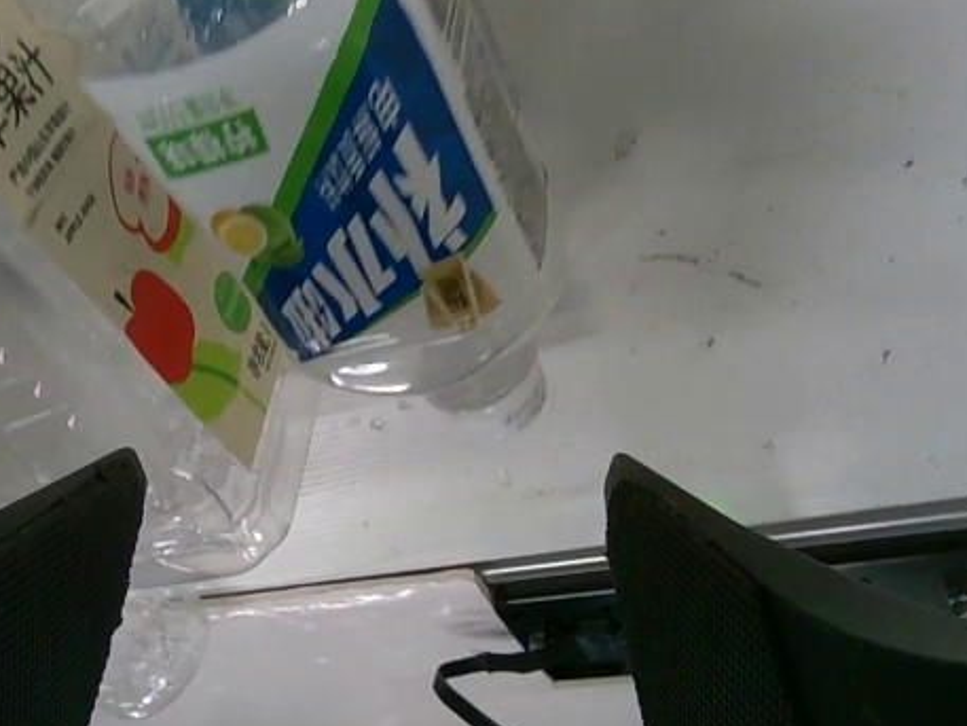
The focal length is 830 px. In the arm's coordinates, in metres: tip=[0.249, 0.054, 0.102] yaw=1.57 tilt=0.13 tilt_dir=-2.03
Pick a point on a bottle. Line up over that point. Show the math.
Bottle: at (271, 20)
Spot straight below the gripper: (393, 352)
Error right in the picture: about -0.018 m
Error up in the picture: about 0.067 m
Picture right, in the arm's axes = (cos(yaw), sin(yaw)) = (cos(1.57), sin(1.57)) = (0.001, 1.000)
Picture up, in the arm's axes = (-sin(yaw), cos(yaw)) = (-1.000, 0.001)
Move = error right * picture right + error up * picture up = -0.018 * (0.001, 1.000) + 0.067 * (-1.000, 0.001) = (-0.067, -0.018) m
Target = tip + move = (0.249, 0.054) + (-0.067, -0.018) = (0.182, 0.036) m
Length of the move = sqrt((-0.067)^2 + (-0.018)^2) = 0.069 m
Lined up already (within 0.02 m)? 0.069 >= 0.02, so no
